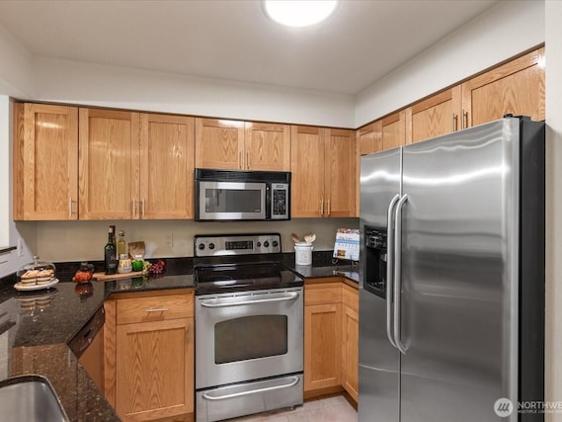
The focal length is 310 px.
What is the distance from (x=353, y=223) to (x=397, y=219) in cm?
174

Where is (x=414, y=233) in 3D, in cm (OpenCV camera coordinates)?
(57, 10, 133)

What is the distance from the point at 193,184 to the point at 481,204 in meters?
1.84

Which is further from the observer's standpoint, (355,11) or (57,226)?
(57,226)

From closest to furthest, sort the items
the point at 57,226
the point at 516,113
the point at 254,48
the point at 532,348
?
the point at 532,348
the point at 516,113
the point at 254,48
the point at 57,226

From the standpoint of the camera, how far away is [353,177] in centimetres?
274

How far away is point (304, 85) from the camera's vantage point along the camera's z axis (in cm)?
248

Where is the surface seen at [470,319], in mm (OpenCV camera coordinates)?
(660, 379, 1097)

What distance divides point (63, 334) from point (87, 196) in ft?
3.85

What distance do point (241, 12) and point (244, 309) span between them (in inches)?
67.8

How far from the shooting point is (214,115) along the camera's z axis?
2322 millimetres

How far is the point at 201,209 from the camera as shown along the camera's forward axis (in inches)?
89.3

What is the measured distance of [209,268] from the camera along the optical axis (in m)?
2.52

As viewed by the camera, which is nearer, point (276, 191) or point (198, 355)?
point (198, 355)

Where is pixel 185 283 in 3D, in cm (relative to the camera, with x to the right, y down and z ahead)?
(-64, 48, 201)

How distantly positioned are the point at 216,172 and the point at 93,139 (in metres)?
0.87

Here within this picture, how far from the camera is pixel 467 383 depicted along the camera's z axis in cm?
111

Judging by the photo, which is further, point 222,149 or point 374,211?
point 222,149

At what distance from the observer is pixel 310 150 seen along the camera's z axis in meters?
2.62

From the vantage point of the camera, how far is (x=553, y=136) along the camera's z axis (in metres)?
1.04

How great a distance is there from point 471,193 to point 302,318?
1456 mm

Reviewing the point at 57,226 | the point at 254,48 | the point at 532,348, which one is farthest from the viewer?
the point at 57,226

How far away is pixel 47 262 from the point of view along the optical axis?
7.23 ft
